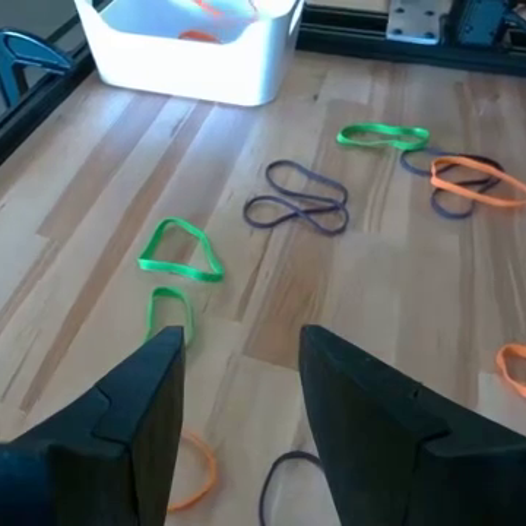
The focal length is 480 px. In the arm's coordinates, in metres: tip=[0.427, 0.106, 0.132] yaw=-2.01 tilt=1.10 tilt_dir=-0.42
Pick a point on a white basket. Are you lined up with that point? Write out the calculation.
White basket: pixel (228, 72)
Spot straight below the gripper: (245, 522)
Error right in the picture ≈ 0.006 m, after correcting for the viewing angle (in raw pixels, the point is left of the landing spot)
Error up in the picture ≈ 0.340 m
Picture right, in the arm's axes = (cos(yaw), sin(yaw)) = (cos(-2.01), sin(-2.01)) = (-0.425, -0.905)
Picture up, in the arm's axes = (-sin(yaw), cos(yaw)) = (0.905, -0.425)
Move = error right * picture right + error up * picture up = 0.006 * (-0.425, -0.905) + 0.340 * (0.905, -0.425) = (0.305, -0.150) m
Goal = tip + move = (0.427, 0.106) + (0.305, -0.150) = (0.732, -0.044) m
Length of the move = sqrt(0.305^2 + (-0.150)^2) = 0.340 m
Lined up (within 0.02 m)? 0.340 >= 0.02, so no
